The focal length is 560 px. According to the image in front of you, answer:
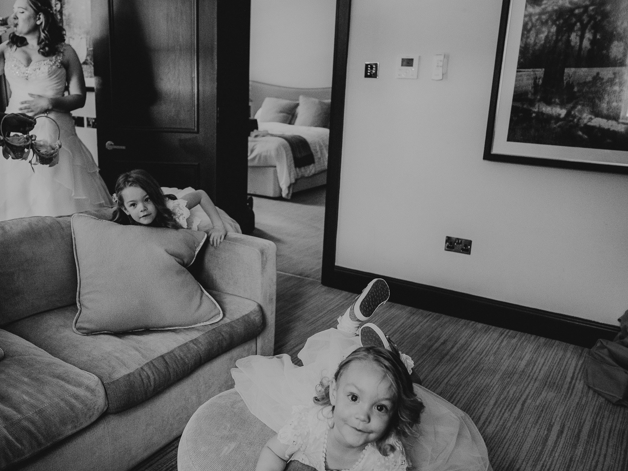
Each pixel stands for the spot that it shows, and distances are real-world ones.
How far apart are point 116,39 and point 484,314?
286 centimetres

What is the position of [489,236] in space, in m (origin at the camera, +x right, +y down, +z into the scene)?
(0.95, 0.00, 3.17)

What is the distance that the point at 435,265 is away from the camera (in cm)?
336

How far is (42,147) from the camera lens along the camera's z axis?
2.47m

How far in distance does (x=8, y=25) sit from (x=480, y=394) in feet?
10.2

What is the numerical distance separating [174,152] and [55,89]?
877mm

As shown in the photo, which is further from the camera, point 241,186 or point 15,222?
point 241,186

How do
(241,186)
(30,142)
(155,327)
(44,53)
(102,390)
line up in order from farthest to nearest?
(241,186)
(44,53)
(30,142)
(155,327)
(102,390)

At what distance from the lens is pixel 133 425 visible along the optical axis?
173cm

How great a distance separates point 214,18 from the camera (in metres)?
3.53

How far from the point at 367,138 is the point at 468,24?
2.64ft

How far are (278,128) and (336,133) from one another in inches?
150

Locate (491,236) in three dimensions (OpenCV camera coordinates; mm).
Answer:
(961, 7, 3167)

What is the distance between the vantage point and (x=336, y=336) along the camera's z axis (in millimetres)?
1816

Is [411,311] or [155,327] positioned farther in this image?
[411,311]

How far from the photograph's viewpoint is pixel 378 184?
135 inches

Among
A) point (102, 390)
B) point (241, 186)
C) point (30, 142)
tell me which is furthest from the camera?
point (241, 186)

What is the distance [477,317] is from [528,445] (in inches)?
45.5

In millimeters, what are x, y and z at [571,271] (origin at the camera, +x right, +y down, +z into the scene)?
(1313, 189, 3014)

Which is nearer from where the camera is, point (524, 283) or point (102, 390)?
point (102, 390)

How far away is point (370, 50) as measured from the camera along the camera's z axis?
130 inches

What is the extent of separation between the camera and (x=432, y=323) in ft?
10.6

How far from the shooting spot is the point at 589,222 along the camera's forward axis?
9.62 ft
